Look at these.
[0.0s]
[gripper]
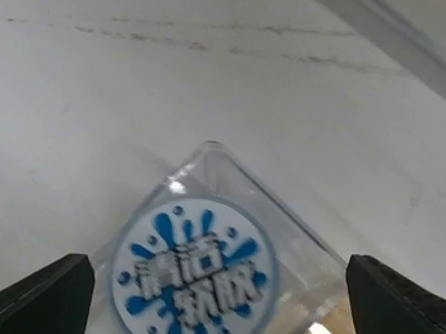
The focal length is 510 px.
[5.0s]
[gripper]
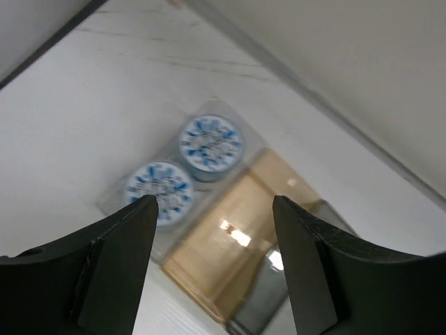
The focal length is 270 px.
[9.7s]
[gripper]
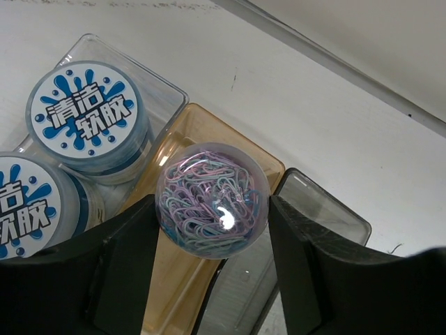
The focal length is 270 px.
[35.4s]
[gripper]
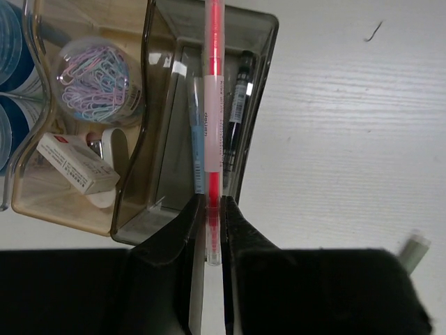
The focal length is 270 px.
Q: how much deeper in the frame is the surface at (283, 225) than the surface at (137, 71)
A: roughly 3.9 cm
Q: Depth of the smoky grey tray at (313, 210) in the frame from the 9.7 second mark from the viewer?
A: roughly 18.9 cm
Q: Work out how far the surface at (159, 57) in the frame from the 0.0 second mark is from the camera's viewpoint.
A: roughly 28.3 cm
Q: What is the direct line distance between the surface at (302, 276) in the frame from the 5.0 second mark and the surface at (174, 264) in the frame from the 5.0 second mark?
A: roughly 23.4 cm
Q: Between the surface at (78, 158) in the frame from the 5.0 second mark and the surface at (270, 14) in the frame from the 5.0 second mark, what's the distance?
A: roughly 29.7 cm
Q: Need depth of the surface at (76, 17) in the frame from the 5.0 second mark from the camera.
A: roughly 36.1 cm
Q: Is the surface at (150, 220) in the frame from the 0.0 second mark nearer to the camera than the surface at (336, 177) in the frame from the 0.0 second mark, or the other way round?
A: the surface at (150, 220) in the frame from the 0.0 second mark
